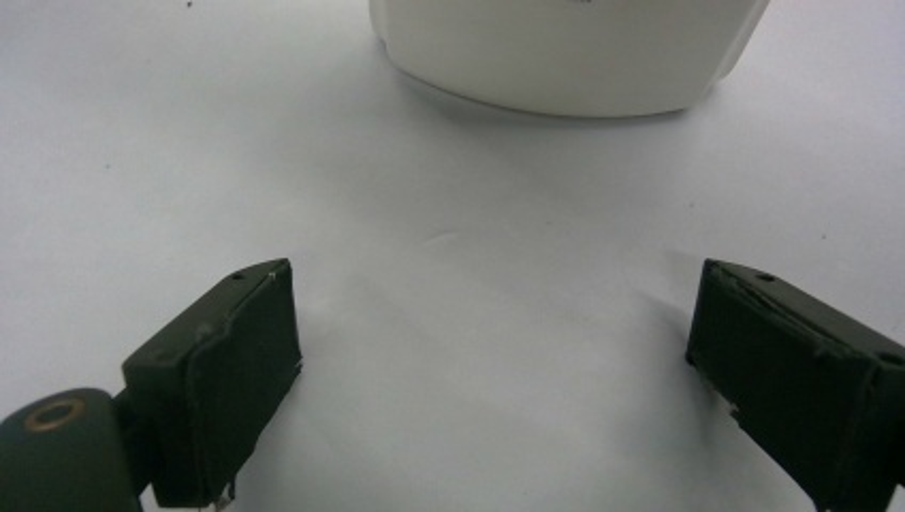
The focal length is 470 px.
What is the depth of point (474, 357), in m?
0.100
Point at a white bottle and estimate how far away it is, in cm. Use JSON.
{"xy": [566, 58], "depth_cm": 11.0}
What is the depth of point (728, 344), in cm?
7.7
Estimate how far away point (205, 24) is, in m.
0.149
